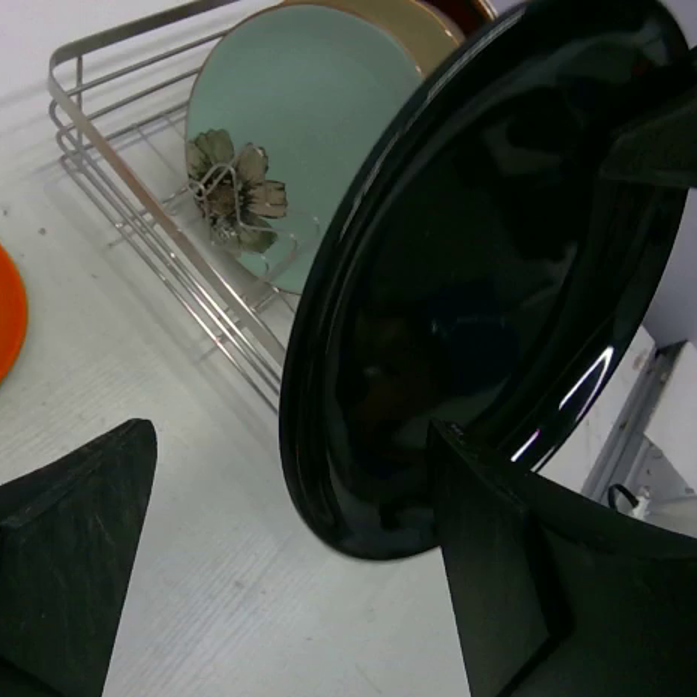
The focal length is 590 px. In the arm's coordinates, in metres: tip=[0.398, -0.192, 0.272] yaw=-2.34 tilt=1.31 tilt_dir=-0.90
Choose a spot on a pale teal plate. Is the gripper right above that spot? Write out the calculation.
Pale teal plate: at (293, 135)
Where the gripper would land: (288, 431)
Offset right in the image: about 0.072 m
Offset up in the image: about 0.268 m
Image right, in the arm's axes = (cos(yaw), sin(yaw)) = (cos(-2.34), sin(-2.34)) = (-0.696, -0.718)
Image up, in the arm's axes = (-sin(yaw), cos(yaw)) = (0.718, -0.696)
Move = offset right * image right + offset up * image up = 0.072 * (-0.696, -0.718) + 0.268 * (0.718, -0.696) = (0.142, -0.238) m
Goal = tip + move = (0.398, -0.192) + (0.142, -0.238) = (0.540, -0.430) m
Length of the move = sqrt(0.142^2 + (-0.238)^2) = 0.277 m
Lined up (within 0.02 m)? 0.277 >= 0.02, so no
